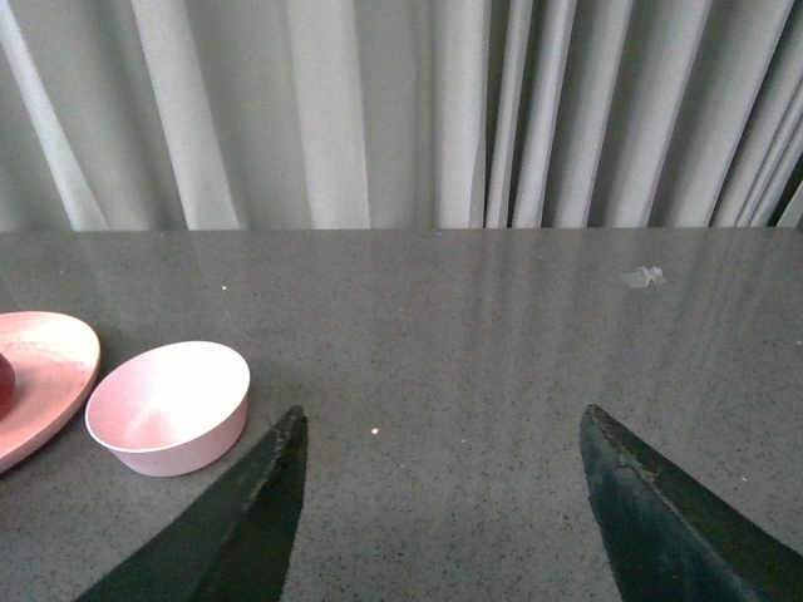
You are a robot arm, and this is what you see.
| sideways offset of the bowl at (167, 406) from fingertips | left: 21 centimeters |
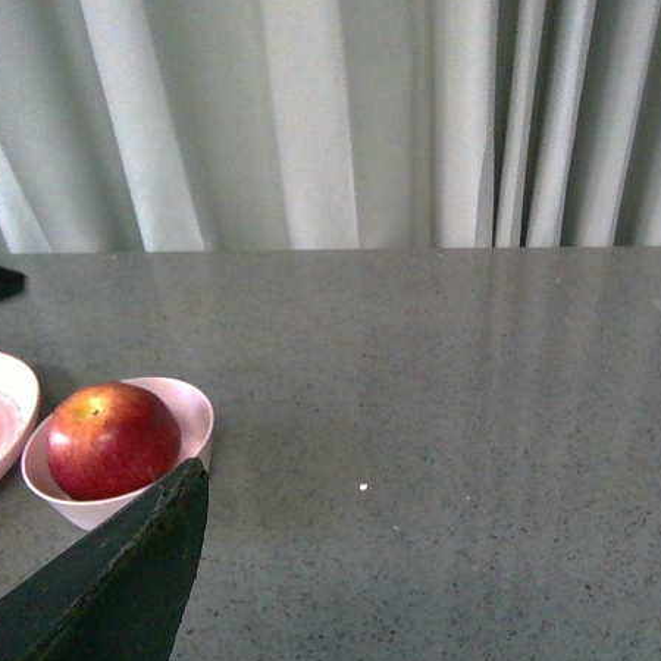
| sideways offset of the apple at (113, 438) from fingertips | left: 18 centimeters |
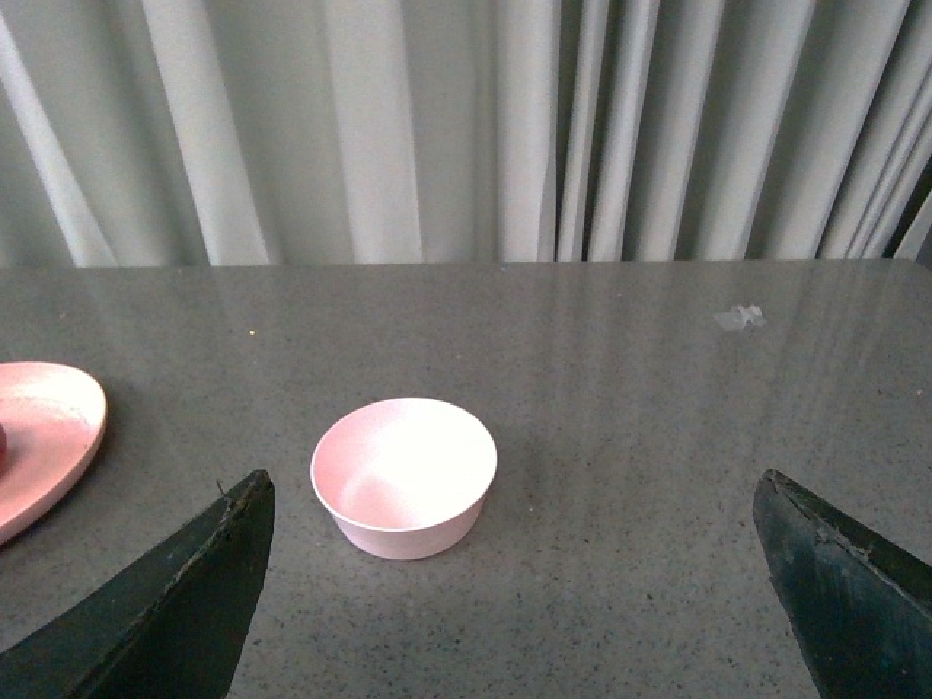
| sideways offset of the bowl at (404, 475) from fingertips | left: 5 centimeters |
